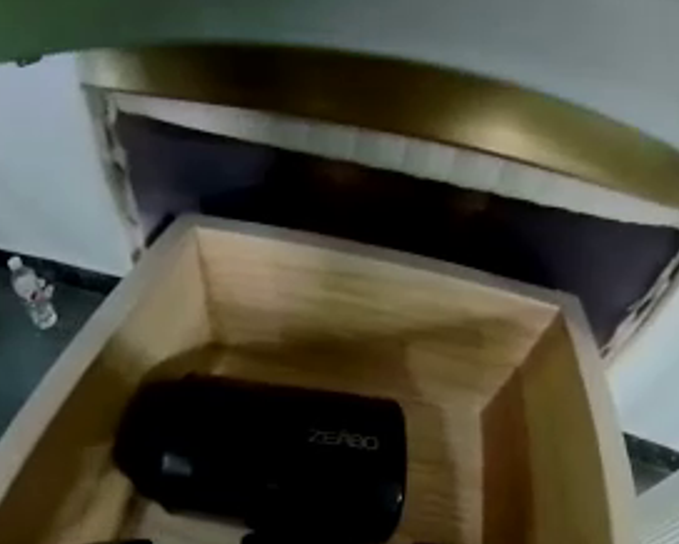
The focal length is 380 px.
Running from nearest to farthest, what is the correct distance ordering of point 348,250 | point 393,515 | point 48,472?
point 48,472 < point 393,515 < point 348,250

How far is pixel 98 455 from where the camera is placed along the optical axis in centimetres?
13.2

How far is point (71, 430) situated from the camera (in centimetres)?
11.4

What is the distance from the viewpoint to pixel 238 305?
0.793 feet

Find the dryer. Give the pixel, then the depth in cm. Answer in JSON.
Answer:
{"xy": [260, 460], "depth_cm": 14.2}

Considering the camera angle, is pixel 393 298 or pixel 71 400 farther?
pixel 393 298

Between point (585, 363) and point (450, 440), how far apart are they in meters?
0.10

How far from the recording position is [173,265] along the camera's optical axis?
0.19 m

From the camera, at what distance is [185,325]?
0.21 meters

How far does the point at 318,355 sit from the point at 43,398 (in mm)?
174

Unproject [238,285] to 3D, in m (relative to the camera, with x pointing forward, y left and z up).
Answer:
(0.233, 0.063, -0.007)

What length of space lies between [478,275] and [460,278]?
1.2cm

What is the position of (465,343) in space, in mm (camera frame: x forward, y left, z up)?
(229, -78, -41)

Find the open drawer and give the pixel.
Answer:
(560, 455)

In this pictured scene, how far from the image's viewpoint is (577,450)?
144 mm

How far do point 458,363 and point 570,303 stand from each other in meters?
0.08

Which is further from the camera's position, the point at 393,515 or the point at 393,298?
the point at 393,298

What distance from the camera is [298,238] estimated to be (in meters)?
0.22

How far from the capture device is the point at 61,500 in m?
0.10
